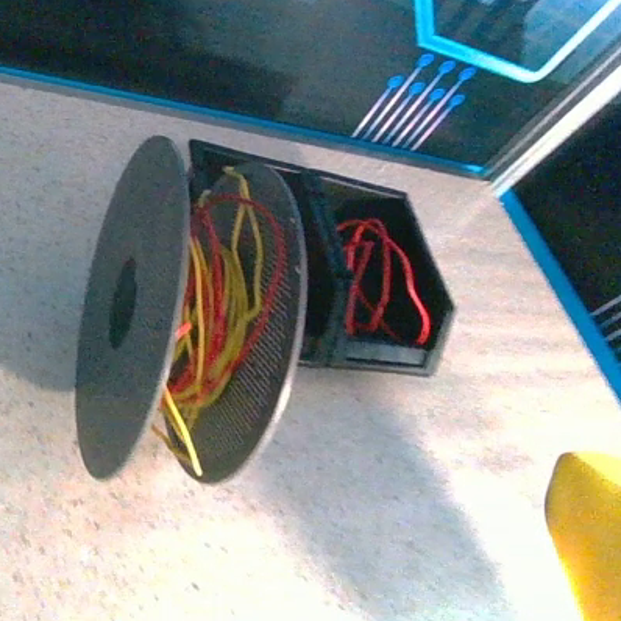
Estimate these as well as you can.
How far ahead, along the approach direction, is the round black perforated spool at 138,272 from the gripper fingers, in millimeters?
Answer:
234 millimetres forward.
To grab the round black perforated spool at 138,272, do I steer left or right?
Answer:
Easy: left.
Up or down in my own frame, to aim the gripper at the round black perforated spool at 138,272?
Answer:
It's down.
